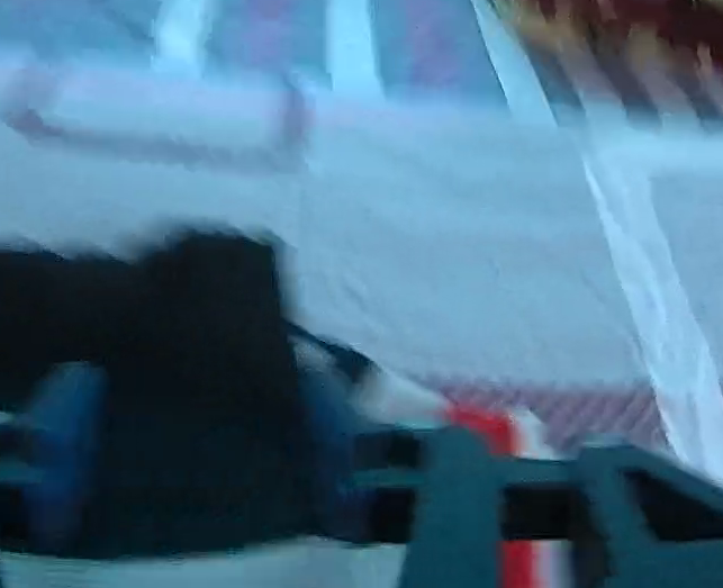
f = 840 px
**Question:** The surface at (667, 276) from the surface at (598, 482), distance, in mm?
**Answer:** 222

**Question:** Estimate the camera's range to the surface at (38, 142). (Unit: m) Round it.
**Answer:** 0.28

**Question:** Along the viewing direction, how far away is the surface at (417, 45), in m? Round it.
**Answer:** 1.02

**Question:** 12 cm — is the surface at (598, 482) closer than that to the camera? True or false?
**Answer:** True

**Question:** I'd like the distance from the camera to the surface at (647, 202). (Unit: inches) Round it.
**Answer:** 13

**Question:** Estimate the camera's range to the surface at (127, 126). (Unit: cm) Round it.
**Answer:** 30

